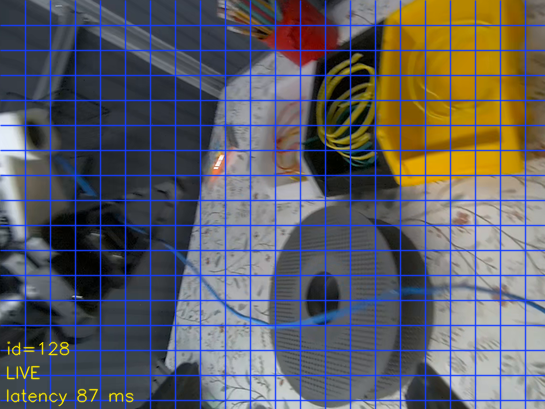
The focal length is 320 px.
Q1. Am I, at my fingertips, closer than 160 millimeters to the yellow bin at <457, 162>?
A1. Nope

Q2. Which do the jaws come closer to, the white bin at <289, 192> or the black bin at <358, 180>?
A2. black bin

